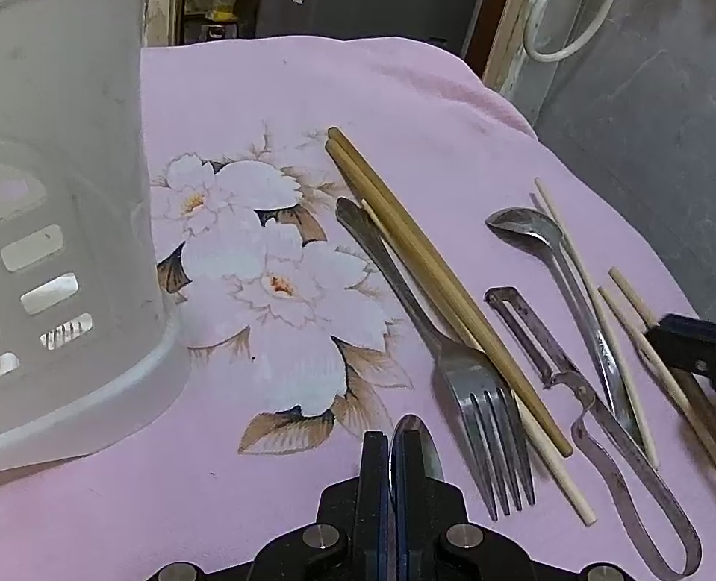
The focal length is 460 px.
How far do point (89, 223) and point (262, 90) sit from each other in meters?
0.281

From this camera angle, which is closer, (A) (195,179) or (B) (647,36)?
(A) (195,179)

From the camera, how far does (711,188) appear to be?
60.8 centimetres

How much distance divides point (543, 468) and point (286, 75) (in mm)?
352

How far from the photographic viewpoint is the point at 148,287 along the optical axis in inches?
4.72

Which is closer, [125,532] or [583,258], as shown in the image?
[125,532]

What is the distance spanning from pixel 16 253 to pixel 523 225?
0.229 meters

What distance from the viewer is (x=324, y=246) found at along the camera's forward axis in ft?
0.711

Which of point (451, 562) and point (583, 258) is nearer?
point (451, 562)

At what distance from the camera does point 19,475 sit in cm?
11.0

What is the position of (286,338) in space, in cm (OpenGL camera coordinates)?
(-2.7, -1.7, -16.8)

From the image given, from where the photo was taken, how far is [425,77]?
1.277 ft

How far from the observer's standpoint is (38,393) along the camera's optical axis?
10.0 cm

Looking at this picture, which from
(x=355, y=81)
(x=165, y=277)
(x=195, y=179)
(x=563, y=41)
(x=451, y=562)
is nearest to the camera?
(x=451, y=562)

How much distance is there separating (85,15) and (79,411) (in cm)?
10.4

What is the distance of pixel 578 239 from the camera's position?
25.6 cm

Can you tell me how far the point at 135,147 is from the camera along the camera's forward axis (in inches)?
3.72

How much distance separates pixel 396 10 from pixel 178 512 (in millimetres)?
1275

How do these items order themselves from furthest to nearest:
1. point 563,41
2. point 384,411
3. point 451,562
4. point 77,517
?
1. point 563,41
2. point 384,411
3. point 77,517
4. point 451,562

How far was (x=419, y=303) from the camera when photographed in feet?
0.656

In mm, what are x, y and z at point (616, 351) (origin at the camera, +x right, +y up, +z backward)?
(122, -27, -191)

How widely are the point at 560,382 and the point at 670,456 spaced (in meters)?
0.064

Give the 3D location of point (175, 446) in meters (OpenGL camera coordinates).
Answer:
(-0.059, -0.049, -0.132)
